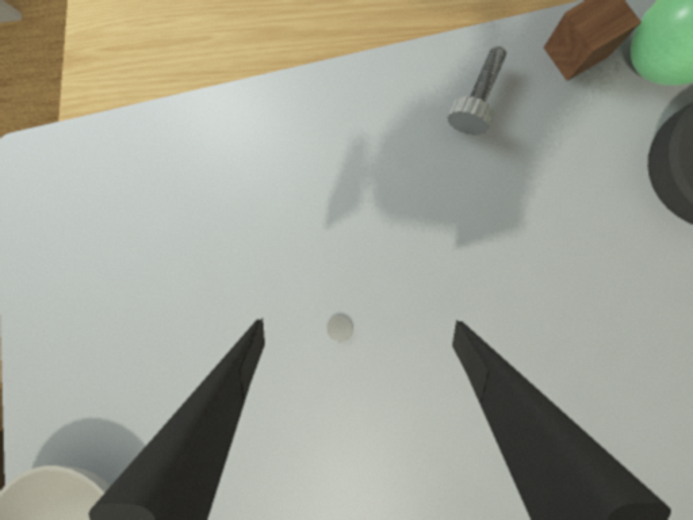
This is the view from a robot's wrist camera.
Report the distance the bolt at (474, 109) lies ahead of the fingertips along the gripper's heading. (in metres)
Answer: 0.092 metres
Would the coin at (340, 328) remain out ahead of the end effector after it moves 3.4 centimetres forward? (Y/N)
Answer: Y
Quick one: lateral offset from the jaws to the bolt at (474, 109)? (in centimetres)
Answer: right by 7.7 centimetres
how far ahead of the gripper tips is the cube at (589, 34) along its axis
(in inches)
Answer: 3.8 inches
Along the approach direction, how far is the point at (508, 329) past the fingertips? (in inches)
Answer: 2.1 inches
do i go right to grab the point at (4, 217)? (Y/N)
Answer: N
